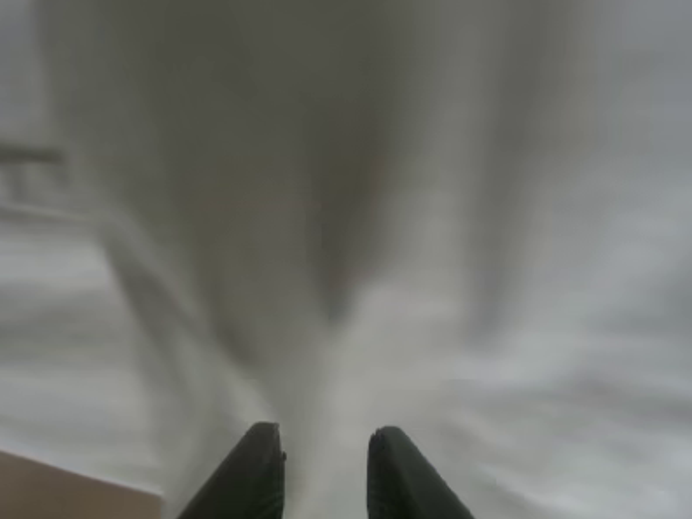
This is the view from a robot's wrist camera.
[request] Quick one: depth of the spot at pixel (x=184, y=196)?
[reply] About 5.4 in
[request] For this image, determine the depth of the spot at pixel (x=152, y=373).
[reply] About 6.6 in
[request] Where along the depth axis is the spot at pixel (x=467, y=498), counting from the camera?
[reply] About 6.1 in
[request] How far is the spot at pixel (x=184, y=196) located from the spot at pixel (x=304, y=231)?
[reply] About 1.2 in
[request] What's the camera depth reading for the spot at pixel (x=378, y=76)?
[reply] About 4.4 in
[request] If I drew a straight line from the spot at pixel (x=152, y=373) to the spot at pixel (x=378, y=76), how long would it be?
[reply] About 4.4 in
[request] Need the closer of the spot at pixel (x=626, y=186) and the spot at pixel (x=304, y=231) to the camera.
[reply] The spot at pixel (x=626, y=186)
[request] Camera distance of the spot at pixel (x=572, y=343)?
[reply] About 4.9 in
